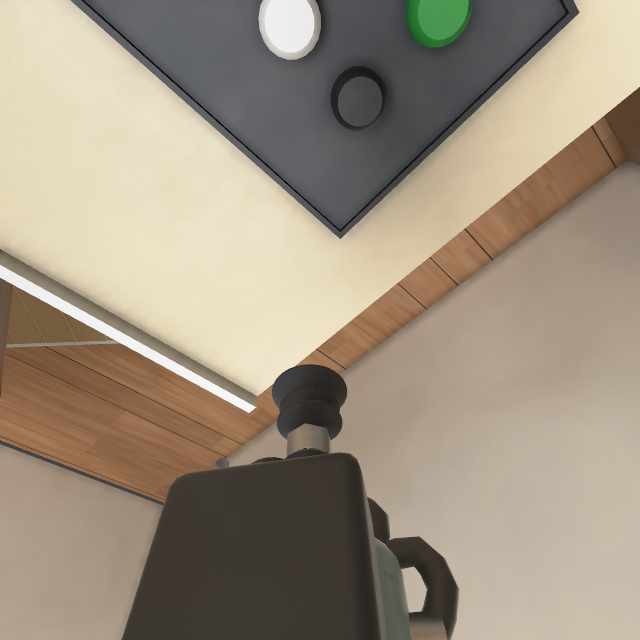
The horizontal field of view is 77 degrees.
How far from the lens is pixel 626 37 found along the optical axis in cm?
24.3

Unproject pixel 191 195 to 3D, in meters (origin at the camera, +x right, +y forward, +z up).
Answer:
(-0.095, 0.296, 0.092)

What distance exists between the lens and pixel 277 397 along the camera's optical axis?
0.131 meters

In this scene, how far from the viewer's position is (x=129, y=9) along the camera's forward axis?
222mm

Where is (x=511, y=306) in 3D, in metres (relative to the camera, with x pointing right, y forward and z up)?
(0.531, 1.114, 0.037)

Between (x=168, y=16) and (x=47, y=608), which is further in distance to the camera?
(x=47, y=608)

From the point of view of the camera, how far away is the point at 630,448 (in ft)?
2.386

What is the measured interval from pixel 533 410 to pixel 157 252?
879 mm

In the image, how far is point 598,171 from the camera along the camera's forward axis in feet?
3.641

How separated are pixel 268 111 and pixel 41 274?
0.232 meters

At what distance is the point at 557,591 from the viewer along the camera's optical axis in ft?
2.271

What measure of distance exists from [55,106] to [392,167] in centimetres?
22.3

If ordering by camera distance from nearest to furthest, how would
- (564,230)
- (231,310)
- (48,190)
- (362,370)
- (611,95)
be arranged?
(611,95) < (48,190) < (231,310) < (564,230) < (362,370)

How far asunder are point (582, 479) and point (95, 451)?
1888mm

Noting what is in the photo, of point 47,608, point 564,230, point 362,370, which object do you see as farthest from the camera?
point 47,608

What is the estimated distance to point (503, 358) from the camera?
1039 mm

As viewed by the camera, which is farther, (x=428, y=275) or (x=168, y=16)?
(x=428, y=275)

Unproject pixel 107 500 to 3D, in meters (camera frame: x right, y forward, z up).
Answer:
(-1.036, 1.961, -0.880)

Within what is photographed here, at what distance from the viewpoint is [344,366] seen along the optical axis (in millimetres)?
1543

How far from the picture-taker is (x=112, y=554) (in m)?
1.839

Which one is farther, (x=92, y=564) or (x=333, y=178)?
(x=92, y=564)

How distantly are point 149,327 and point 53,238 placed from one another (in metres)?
0.104

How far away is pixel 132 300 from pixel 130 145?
0.435 feet
